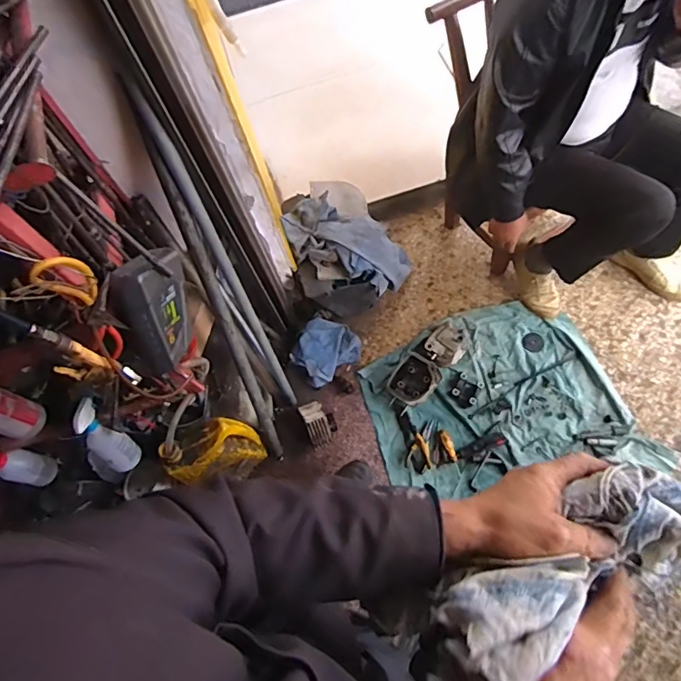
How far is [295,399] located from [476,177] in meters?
0.799

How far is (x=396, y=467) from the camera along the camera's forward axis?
4.657 feet

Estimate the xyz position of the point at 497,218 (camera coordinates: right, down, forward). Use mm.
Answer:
(413, -320, 1284)

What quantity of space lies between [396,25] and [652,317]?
1461 millimetres

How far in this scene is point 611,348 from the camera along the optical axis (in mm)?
1517

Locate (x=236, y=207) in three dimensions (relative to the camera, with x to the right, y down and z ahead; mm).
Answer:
(-241, -309, 1133)

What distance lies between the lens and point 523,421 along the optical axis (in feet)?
4.745

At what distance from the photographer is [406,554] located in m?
0.368

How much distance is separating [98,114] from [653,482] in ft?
3.303

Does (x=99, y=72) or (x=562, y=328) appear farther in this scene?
(x=562, y=328)

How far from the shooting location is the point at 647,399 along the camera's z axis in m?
1.450

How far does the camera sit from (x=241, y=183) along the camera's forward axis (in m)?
1.096

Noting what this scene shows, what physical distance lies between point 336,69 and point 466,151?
3.119ft

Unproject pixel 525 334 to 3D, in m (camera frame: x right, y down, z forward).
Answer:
(0.587, -0.018, 1.548)

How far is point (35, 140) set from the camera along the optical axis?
0.516 m

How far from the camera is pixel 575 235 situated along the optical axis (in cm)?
131.8

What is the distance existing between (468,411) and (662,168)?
796 mm

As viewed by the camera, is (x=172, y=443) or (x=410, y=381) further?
(x=410, y=381)

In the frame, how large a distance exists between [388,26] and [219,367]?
1540 millimetres

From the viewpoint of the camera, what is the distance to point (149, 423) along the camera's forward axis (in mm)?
1331

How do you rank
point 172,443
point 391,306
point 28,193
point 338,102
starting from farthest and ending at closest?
point 338,102, point 391,306, point 172,443, point 28,193

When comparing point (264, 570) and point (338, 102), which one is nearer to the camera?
point (264, 570)

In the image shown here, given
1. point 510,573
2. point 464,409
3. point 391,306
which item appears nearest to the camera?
point 510,573
